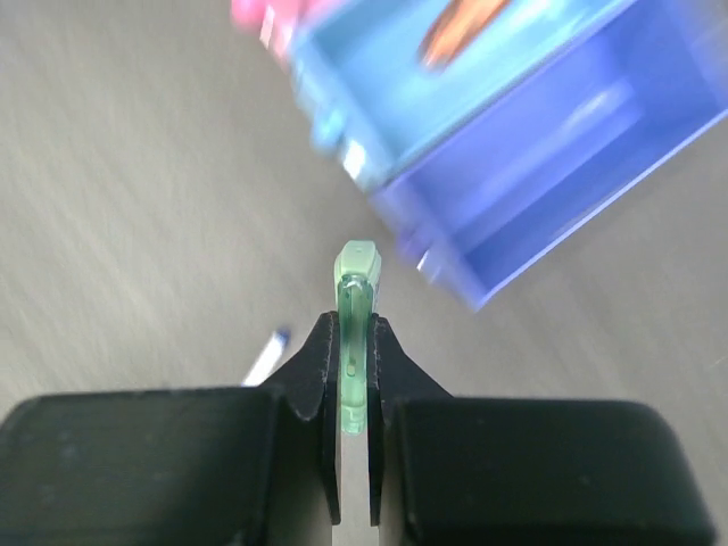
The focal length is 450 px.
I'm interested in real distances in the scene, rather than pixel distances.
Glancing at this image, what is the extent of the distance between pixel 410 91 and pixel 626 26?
4.70 inches

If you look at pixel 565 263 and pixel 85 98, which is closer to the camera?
pixel 85 98

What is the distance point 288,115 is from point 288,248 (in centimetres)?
8.0

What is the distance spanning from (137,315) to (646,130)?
0.330m

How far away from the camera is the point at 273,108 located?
0.875ft

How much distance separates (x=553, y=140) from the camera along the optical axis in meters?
0.281

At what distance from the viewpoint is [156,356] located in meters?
0.276

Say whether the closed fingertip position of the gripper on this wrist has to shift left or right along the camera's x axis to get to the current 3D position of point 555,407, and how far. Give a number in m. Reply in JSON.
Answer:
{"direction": "right", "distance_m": 0.017}

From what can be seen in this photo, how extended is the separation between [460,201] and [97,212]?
0.220m

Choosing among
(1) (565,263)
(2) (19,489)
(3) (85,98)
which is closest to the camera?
(2) (19,489)

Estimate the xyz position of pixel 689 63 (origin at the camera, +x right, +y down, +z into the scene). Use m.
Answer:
(0.162, -0.104, 0.220)

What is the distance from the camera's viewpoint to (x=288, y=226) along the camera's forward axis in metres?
0.275

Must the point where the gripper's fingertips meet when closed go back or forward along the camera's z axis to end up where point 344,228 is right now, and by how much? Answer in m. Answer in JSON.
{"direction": "forward", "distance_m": 0.129}

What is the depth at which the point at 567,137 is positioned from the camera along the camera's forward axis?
0.924 ft

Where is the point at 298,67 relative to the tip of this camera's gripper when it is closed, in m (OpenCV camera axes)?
(-0.027, -0.108, 0.045)

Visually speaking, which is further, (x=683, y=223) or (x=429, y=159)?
(x=683, y=223)

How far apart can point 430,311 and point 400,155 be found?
0.101 meters

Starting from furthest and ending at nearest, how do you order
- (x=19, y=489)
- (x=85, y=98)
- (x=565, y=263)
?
(x=565, y=263), (x=85, y=98), (x=19, y=489)

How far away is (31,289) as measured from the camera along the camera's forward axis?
0.866 feet

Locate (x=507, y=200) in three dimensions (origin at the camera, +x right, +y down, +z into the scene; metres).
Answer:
(0.090, -0.046, 0.283)

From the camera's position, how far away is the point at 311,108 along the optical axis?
0.269 meters

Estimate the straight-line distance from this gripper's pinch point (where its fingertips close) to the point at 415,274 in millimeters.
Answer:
142

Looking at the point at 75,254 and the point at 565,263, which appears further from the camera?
the point at 565,263

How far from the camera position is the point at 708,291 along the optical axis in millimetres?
308

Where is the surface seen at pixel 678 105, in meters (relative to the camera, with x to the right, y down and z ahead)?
(0.171, -0.091, 0.240)

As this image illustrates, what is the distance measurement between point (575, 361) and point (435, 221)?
139 millimetres

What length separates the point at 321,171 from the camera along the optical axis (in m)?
0.274
